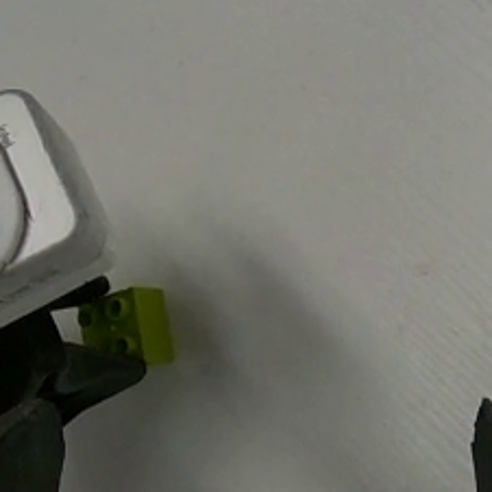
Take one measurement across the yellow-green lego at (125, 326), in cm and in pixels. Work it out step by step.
Actual size ≈ 3.7 cm
Edges: (79, 326), (168, 326)
Size in pixels = 168 − 79 = 89 px
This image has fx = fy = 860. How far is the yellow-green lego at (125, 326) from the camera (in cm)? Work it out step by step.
Distance from the camera = focal length × actual size ÷ size in pixels = 860 × 3.7 ÷ 89 = 35.8 cm
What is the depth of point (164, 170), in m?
0.363
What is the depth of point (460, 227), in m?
0.299
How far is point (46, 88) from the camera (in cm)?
39.8
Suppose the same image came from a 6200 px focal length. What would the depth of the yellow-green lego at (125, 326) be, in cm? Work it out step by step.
Distance from the camera = focal length × actual size ÷ size in pixels = 6200 × 3.7 ÷ 89 = 257.8 cm
